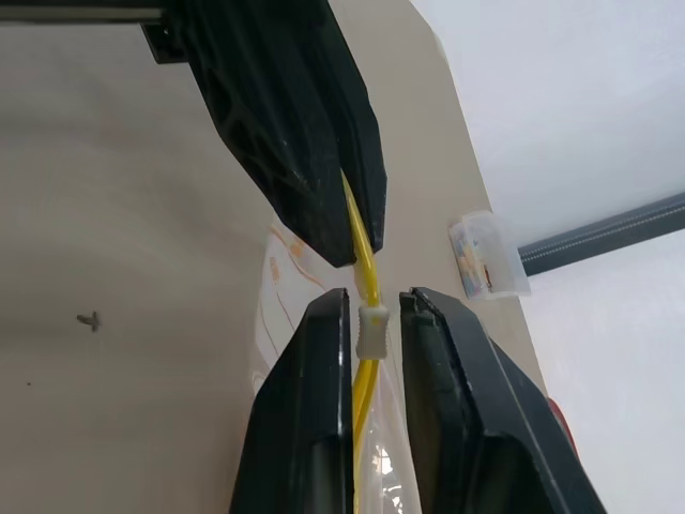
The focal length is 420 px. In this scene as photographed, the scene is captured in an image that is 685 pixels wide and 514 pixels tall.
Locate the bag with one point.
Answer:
(377, 449)

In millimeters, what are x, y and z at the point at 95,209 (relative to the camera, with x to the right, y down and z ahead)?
(-94, -19, 164)

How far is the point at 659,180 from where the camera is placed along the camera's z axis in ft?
2.577

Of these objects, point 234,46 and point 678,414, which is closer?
point 234,46

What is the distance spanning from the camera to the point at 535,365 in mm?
600

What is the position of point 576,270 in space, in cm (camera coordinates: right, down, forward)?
(46.9, 2.6, 81.8)

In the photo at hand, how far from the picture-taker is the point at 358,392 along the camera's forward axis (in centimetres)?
9.6

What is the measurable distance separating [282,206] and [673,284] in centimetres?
85.3

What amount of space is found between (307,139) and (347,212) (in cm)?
1.9

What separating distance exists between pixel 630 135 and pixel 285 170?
939 millimetres

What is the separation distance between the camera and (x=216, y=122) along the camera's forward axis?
0.344ft

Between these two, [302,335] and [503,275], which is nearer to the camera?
[302,335]

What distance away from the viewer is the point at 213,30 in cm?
9.2

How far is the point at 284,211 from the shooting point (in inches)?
4.15

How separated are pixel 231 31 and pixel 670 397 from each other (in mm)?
867

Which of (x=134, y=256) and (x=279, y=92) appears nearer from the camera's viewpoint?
(x=279, y=92)

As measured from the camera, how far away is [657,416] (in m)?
0.688

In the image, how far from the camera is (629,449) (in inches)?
27.60
